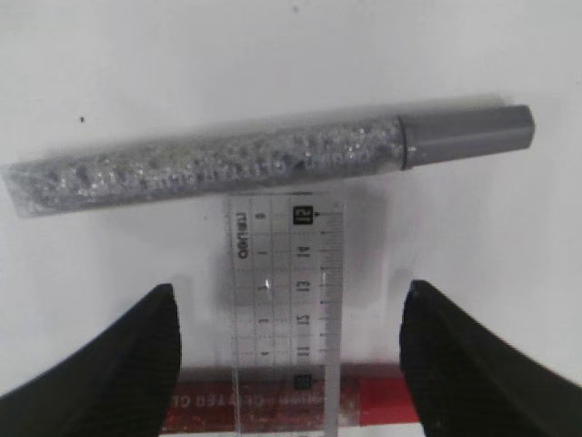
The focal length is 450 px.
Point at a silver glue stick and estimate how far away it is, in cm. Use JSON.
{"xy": [228, 164], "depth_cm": 10.7}
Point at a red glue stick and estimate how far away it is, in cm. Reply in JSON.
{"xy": [274, 404], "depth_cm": 13.2}
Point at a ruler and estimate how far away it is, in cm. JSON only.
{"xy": [286, 274], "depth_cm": 11.6}
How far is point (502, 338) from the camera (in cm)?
14.4
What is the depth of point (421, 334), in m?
0.103
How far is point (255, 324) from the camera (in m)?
0.122
